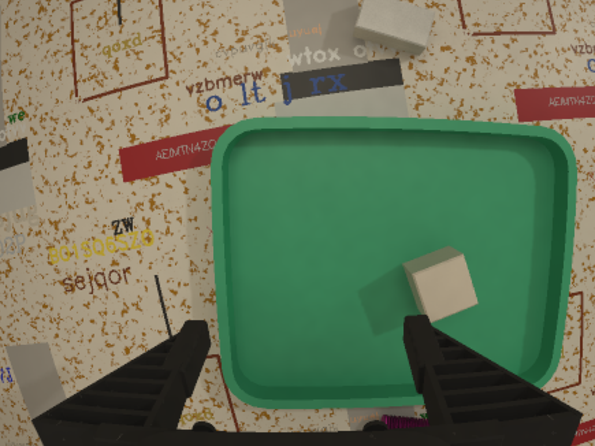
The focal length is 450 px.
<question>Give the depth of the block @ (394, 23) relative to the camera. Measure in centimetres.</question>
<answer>23.4 centimetres</answer>
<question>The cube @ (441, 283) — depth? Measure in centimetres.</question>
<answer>23.6 centimetres</answer>
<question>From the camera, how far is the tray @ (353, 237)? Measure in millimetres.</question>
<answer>266 millimetres</answer>
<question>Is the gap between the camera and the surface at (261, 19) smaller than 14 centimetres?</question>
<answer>No</answer>
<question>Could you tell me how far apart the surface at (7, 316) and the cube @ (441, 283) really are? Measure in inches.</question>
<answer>11.9 inches</answer>
